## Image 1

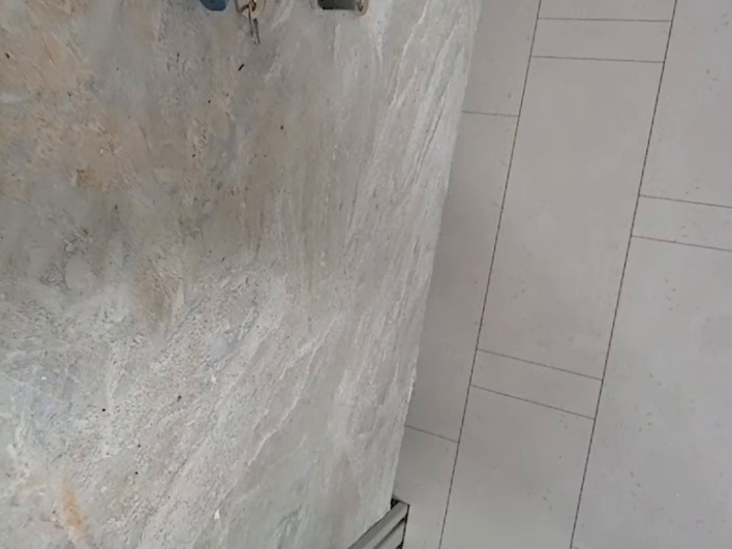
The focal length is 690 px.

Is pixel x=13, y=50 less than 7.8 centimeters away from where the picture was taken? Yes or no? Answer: no
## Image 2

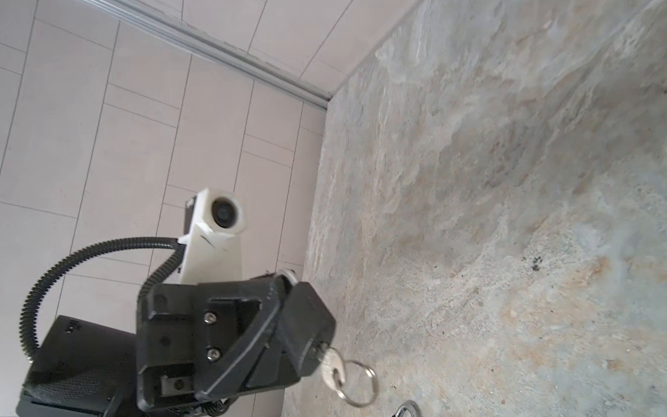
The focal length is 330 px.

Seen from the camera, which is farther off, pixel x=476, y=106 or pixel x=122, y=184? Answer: pixel x=122, y=184
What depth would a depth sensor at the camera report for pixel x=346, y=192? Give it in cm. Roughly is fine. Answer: 62 centimeters
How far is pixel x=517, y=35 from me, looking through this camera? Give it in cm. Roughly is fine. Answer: 36 centimeters
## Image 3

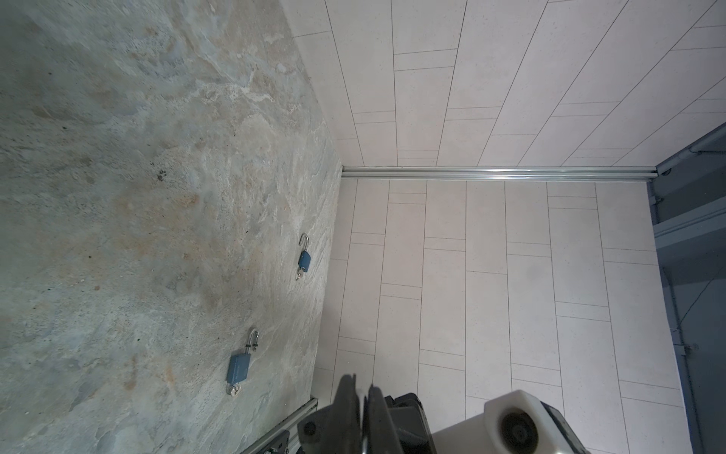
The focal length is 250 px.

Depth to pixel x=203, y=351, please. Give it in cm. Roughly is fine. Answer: 33 centimeters
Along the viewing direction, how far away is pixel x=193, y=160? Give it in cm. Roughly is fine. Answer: 29 centimeters
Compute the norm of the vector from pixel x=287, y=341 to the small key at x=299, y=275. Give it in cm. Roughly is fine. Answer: 14 centimeters
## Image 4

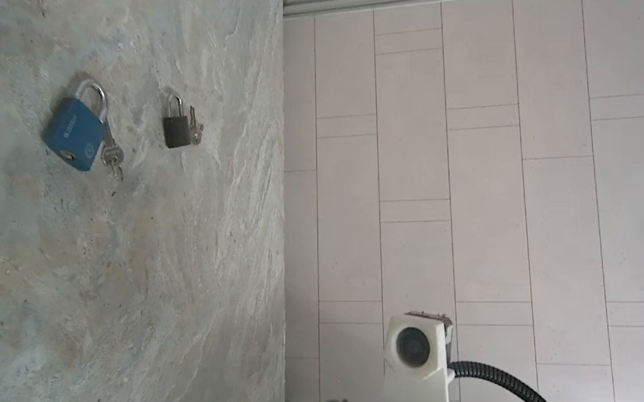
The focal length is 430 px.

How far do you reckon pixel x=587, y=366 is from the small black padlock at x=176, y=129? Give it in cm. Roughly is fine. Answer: 74 centimeters
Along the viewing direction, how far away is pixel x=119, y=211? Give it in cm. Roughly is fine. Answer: 37 centimeters
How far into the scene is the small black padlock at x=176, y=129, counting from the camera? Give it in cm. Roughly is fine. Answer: 43 centimeters
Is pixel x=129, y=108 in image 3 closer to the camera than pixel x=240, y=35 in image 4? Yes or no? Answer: yes
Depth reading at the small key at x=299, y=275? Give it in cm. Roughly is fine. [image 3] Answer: 60 centimeters
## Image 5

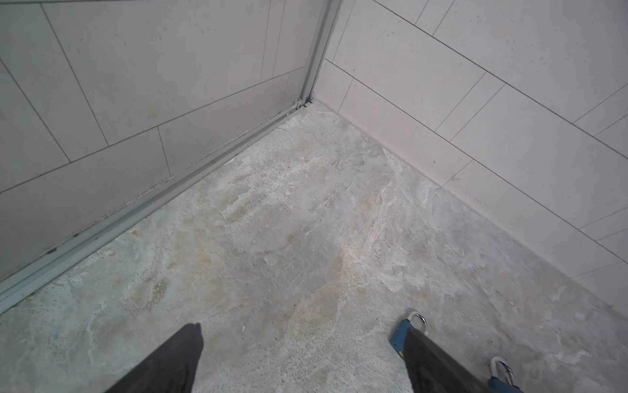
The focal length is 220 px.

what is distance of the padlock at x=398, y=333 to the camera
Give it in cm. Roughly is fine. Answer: 27 centimeters
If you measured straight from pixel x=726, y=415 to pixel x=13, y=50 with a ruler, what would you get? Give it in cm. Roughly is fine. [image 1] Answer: 71 centimeters
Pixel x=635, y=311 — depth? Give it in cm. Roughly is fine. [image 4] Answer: 71 centimeters
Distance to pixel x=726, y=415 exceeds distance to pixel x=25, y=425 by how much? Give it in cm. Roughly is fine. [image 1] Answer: 50 centimeters
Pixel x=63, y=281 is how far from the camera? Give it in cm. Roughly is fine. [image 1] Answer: 23 centimeters
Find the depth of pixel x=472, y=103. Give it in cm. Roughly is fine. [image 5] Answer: 42 centimeters
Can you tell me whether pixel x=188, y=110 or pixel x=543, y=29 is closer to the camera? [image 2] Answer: pixel x=543, y=29
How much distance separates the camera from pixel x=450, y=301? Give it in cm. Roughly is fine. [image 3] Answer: 79 centimeters
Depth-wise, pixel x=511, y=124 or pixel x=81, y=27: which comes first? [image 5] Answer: pixel x=81, y=27
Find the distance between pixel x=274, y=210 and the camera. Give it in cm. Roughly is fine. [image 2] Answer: 79 centimeters
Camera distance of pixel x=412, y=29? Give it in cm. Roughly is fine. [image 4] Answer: 82 centimeters
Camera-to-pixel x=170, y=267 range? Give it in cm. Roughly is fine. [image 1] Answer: 29 centimeters
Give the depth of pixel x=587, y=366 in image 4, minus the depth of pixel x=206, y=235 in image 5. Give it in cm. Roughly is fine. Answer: 45 centimeters
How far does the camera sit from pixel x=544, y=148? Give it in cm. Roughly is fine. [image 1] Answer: 78 centimeters
